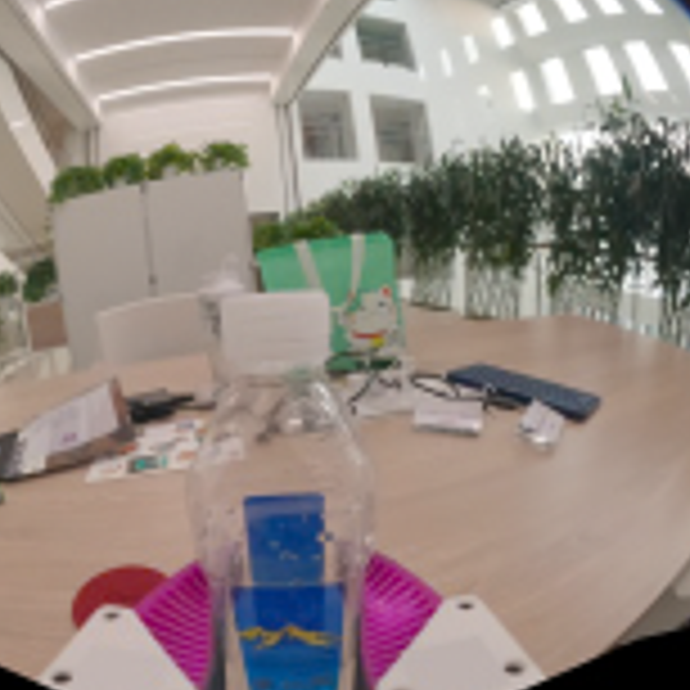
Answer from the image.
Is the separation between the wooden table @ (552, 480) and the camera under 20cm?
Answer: No.
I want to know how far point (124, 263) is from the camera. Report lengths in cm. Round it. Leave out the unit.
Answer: 268
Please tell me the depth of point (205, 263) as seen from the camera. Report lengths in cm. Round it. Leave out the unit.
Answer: 290
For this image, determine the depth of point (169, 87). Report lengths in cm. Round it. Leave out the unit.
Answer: 592
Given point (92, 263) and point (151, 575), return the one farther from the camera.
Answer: point (92, 263)
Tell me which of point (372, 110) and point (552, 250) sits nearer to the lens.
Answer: point (552, 250)
